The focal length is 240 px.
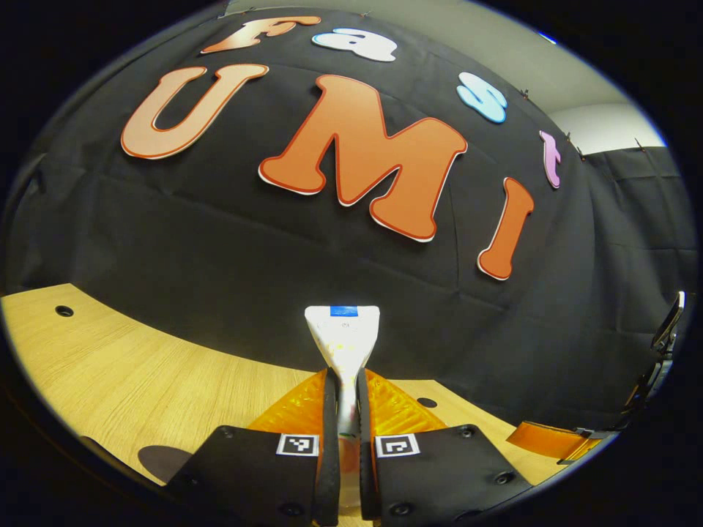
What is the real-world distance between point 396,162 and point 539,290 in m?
0.630

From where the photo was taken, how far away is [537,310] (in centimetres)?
58.2

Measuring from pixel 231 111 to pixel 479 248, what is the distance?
2.127 feet

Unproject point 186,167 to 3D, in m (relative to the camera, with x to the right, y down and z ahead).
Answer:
(-0.303, -0.205, 0.321)

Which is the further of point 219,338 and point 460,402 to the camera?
point 460,402

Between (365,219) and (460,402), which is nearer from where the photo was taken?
(365,219)

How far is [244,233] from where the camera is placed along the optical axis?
384 mm

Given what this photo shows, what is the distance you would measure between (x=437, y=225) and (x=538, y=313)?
534 mm

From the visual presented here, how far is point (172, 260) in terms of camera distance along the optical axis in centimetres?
35.7

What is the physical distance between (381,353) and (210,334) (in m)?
0.398

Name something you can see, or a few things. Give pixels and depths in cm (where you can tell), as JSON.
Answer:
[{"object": "black cloth wall", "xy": [287, 241], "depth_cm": 40.8}, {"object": "desktop", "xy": [118, 366]}, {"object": "white toothpaste tube", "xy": [343, 337], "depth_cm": 12.5}]

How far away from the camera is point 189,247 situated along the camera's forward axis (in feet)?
1.187

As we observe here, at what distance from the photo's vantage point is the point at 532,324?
0.589 meters

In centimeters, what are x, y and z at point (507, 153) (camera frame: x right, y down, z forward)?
(46.3, -37.3, 50.6)

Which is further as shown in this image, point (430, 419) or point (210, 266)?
point (210, 266)

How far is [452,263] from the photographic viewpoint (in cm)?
50.8

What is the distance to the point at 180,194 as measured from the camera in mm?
331

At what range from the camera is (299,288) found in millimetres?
436
